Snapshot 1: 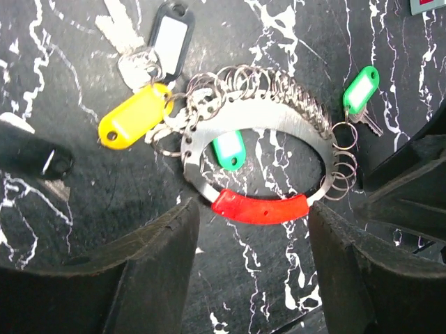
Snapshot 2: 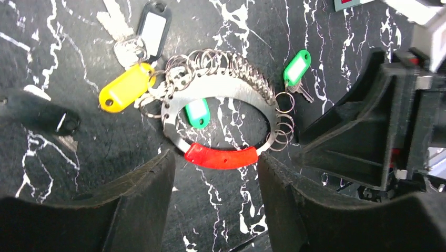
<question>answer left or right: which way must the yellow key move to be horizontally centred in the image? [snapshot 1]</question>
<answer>right</answer>
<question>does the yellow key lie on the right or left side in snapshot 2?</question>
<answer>left</answer>
